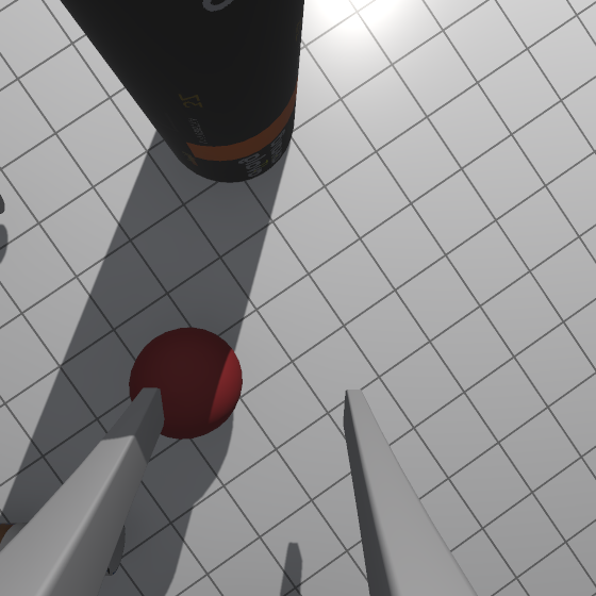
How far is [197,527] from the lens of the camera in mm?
173

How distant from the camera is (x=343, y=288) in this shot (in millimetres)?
175

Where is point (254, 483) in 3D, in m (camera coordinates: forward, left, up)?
(0.174, 0.018, -0.077)

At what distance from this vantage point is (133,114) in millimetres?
171

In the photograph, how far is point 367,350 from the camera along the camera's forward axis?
176mm

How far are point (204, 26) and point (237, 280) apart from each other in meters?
0.109

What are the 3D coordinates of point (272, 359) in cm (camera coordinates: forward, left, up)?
(17.4, 1.0, -2.6)

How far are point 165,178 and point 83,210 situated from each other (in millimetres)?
36

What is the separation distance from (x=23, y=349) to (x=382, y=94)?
0.597ft

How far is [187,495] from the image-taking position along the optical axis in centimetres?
17.3

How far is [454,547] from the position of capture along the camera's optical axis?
178mm

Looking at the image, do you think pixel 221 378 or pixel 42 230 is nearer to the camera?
pixel 221 378

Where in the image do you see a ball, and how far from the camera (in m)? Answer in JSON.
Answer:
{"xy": [189, 380], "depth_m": 0.134}

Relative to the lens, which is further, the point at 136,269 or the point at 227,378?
the point at 136,269

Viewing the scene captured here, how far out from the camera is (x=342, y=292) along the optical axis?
17.5 centimetres

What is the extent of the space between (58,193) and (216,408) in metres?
0.111

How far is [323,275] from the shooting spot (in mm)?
175

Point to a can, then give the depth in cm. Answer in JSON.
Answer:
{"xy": [205, 75], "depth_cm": 8.7}
